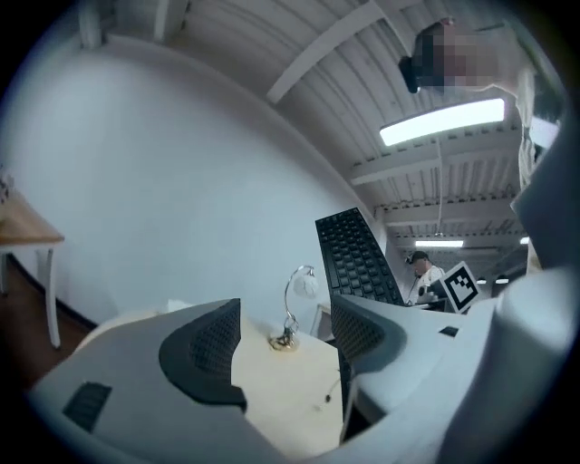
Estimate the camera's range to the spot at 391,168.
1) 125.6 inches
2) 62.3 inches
2)
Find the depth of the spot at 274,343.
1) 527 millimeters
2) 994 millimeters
1)
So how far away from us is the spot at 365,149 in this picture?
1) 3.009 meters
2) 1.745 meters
2)
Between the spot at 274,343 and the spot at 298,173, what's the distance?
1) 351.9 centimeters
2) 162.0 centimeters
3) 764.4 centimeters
2)
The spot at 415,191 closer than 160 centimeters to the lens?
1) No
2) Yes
1)
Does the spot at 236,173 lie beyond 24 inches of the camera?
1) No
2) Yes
2)
